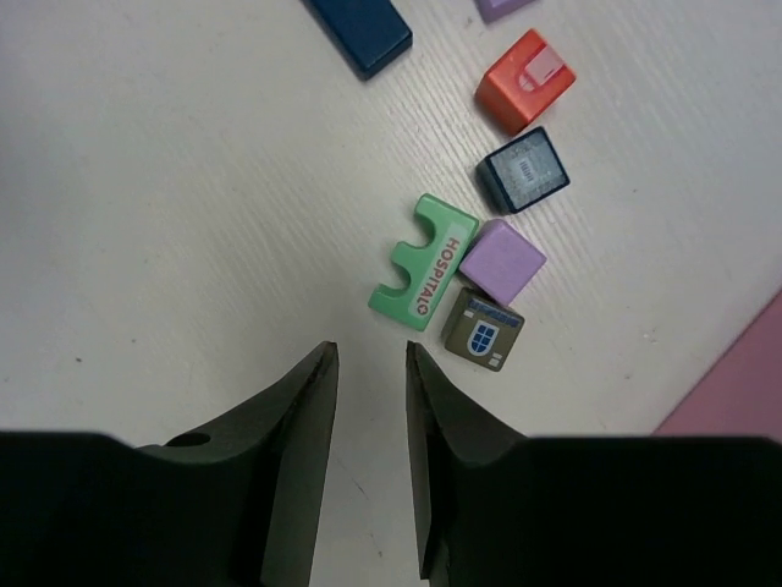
Query: After a left-right flip of the picture, where would the purple block located at (x=504, y=262) sit relative to the blue block located at (x=368, y=29): right or left? Return JSON.
Result: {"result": "left"}
Query: Scanning the gripper left-to-right across the camera view, does it line up with the purple block located at (x=504, y=262) before or after crossing where it is now? Return JSON.
Result: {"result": "after"}
Query: If the photo were rotated 90 degrees clockwise, which would be further right: the blue block located at (x=368, y=29) or the purple block located at (x=504, y=262)? Return JSON.
Result: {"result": "the blue block"}
